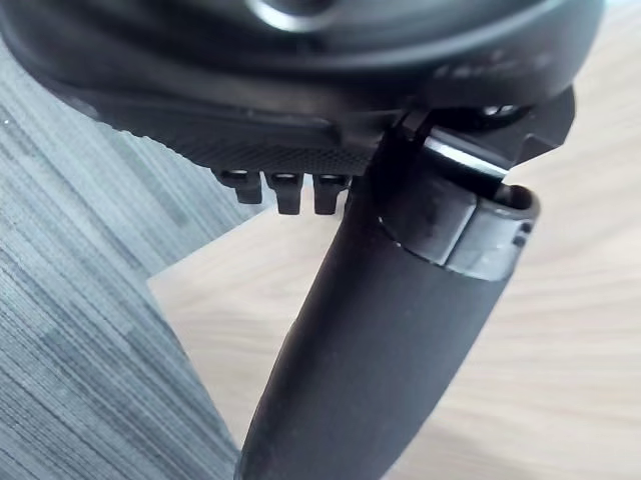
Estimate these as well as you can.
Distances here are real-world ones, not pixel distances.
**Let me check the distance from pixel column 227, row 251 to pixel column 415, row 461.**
271 millimeters

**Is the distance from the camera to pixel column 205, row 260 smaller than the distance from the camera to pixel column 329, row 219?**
No

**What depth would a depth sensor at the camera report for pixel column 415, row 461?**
267 millimeters

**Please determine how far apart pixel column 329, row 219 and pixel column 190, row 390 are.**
532 millimeters

